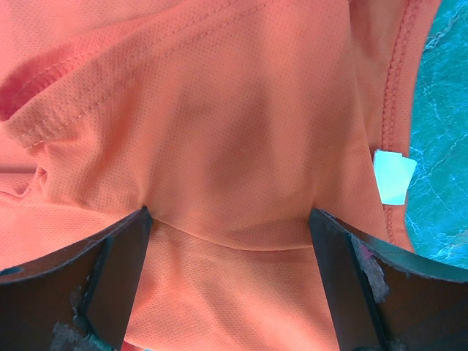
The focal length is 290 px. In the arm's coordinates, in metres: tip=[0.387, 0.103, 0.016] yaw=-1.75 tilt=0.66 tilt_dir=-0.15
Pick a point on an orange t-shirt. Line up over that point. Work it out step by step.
Orange t-shirt: pixel (231, 116)
Spot straight below the gripper: (228, 216)
Offset right in the picture ≈ 0.002 m
Offset up in the picture ≈ 0.050 m
Picture right, in the arm's axes = (cos(yaw), sin(yaw)) = (cos(-1.75), sin(-1.75)) = (-0.178, -0.984)
Picture up, in the arm's axes = (-sin(yaw), cos(yaw)) = (0.984, -0.178)
Move = offset right × picture right + offset up × picture up = 0.002 × (-0.178, -0.984) + 0.050 × (0.984, -0.178) = (0.049, -0.011) m
New position = tip + move = (0.387, 0.103) + (0.049, -0.011) = (0.436, 0.092) m
Distance to move = √(0.049² + (-0.011)²) = 0.050 m
Lined up already (within 0.02 m)? 0.050 ≥ 0.02, so no
